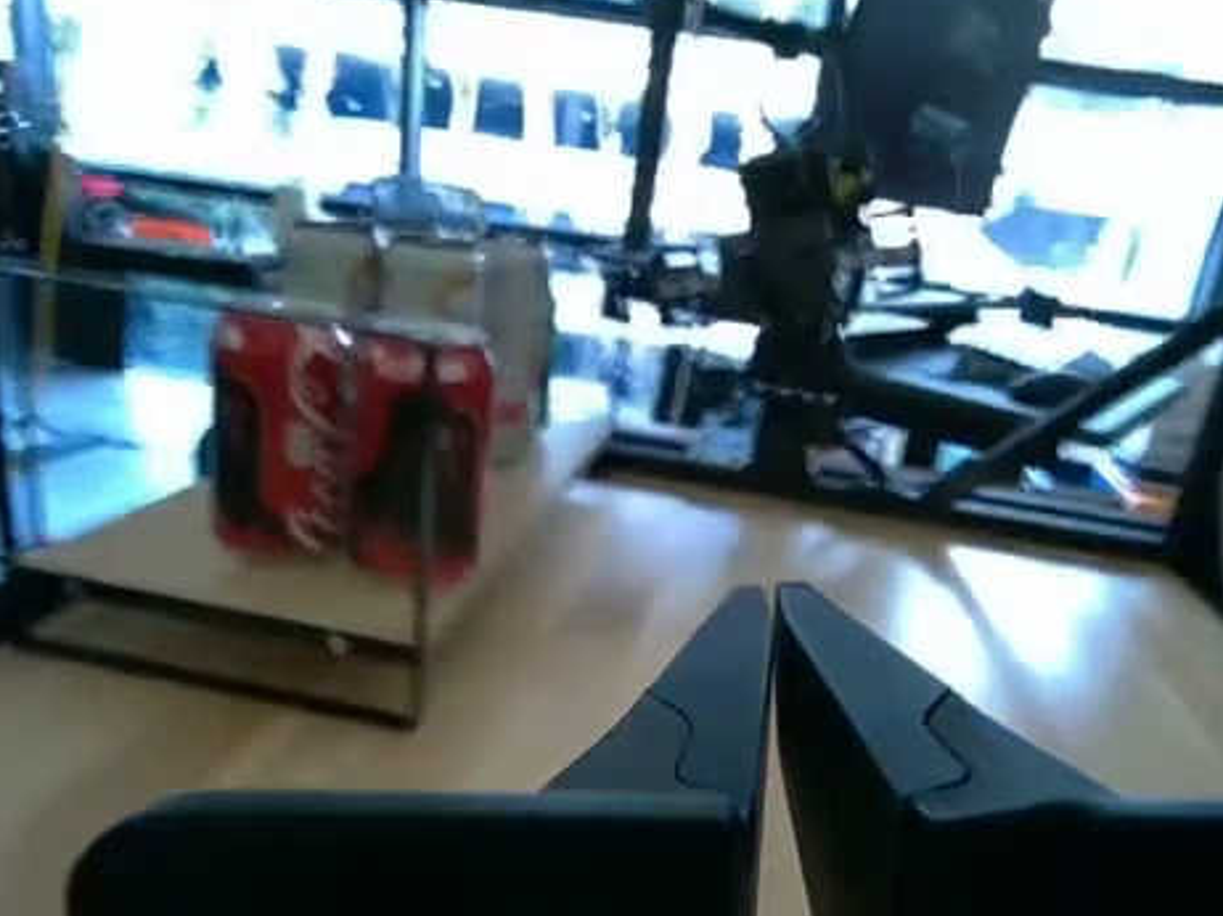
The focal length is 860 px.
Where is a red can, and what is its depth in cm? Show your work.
Pixel: (424, 366)
Edges: (355, 452), (484, 456)
Size in pixels = √((484 − 355)² + (456 − 452)²) = 129 px
Actual size ≈ 5.9 cm
Depth = focal length × actual size / size in pixels = 860 × 5.9 / 129 = 39.3 cm
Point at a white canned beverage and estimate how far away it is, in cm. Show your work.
Pixel: (520, 316)
Edges: (518, 239), (518, 456)
Size in pixels = 456 − 239 = 217 px
Actual size ≈ 15.1 cm
Depth = focal length × actual size / size in pixels = 860 × 15.1 / 217 = 59.8 cm
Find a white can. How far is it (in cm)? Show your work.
Pixel: (430, 266)
Edges: (382, 275), (482, 284)
Size in pixels = √((482 − 382)² + (284 − 275)²) = 100 px
Actual size ≈ 5.4 cm
Depth = focal length × actual size / size in pixels = 860 × 5.4 / 100 = 46.4 cm
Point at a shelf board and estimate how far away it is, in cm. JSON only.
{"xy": [154, 551], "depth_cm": 41.9}
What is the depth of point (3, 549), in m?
0.39
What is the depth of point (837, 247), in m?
0.57
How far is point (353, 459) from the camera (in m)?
0.40
